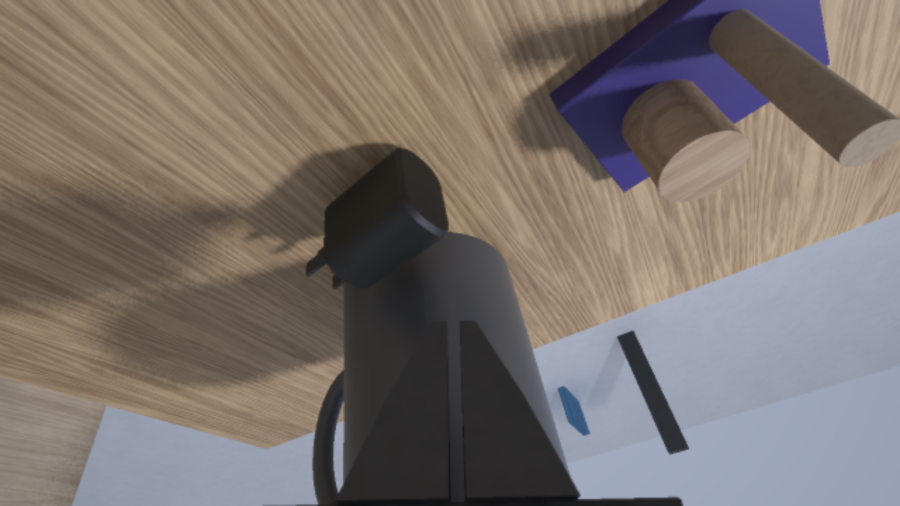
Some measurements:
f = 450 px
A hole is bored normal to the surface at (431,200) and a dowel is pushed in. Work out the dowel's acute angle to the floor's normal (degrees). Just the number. 90
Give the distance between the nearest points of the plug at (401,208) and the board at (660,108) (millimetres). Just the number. 49
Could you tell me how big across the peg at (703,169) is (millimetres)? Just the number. 28
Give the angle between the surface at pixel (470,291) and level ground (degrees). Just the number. 90
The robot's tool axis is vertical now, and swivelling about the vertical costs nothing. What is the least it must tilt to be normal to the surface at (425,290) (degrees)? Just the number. 90
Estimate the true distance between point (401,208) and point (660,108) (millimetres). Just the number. 88
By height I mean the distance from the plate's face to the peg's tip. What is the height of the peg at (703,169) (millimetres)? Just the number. 30
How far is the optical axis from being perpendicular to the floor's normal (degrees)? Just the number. 40
